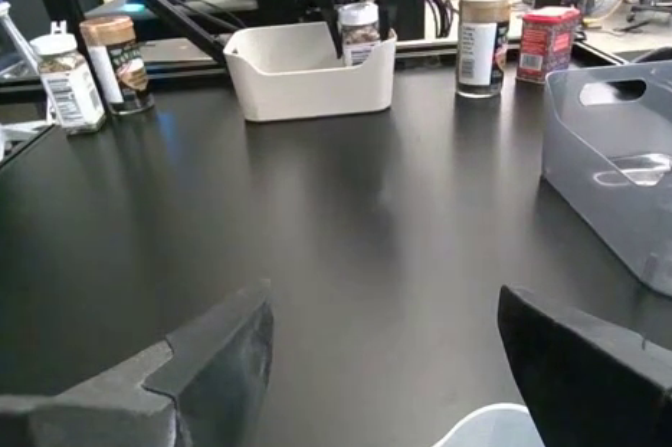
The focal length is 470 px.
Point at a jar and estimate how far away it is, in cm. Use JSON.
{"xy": [360, 32], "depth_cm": 51.4}
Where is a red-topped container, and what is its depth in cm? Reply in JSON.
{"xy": [548, 23], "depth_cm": 58.0}
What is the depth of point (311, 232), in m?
0.361
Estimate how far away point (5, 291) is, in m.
0.325
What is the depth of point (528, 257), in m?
0.313
